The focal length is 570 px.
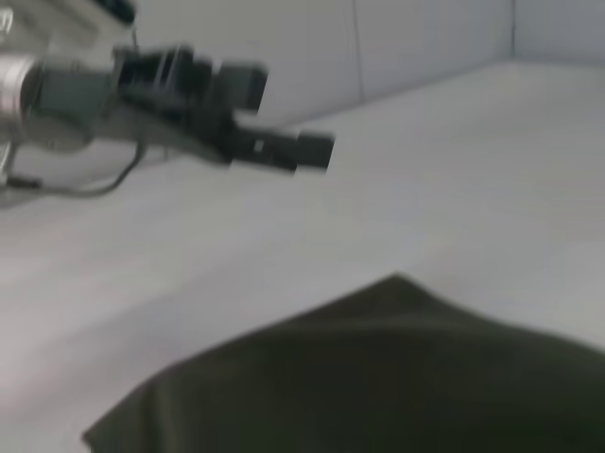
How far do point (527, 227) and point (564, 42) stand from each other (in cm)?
71.7

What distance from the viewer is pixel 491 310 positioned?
0.40m

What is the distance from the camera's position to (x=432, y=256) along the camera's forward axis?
1.595 feet

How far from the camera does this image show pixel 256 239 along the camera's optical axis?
570 mm

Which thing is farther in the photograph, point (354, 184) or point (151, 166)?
point (151, 166)

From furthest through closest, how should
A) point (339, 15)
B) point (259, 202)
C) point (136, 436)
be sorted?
point (339, 15) → point (259, 202) → point (136, 436)

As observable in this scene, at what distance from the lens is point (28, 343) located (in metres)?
0.46

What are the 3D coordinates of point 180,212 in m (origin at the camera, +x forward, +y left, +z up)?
(0.670, 0.149, 0.019)

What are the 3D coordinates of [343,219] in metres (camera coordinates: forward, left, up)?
(0.584, -0.037, 0.009)

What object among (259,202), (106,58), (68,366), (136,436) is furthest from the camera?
(106,58)

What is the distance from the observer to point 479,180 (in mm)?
629

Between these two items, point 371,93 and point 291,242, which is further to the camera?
point 371,93

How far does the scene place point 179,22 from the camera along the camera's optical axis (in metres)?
0.83

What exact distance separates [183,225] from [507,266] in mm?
348

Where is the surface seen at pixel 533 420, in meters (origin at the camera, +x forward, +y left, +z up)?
(0.303, -0.118, -0.101)

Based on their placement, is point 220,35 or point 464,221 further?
point 220,35

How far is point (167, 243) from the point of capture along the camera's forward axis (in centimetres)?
59.5

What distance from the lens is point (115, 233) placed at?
0.64 metres

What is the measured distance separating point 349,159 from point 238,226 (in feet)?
0.74

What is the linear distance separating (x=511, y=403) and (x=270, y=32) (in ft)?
2.43

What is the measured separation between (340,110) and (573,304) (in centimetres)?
69.0

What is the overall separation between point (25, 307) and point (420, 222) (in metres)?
0.37

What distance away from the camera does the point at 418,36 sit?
1.06m
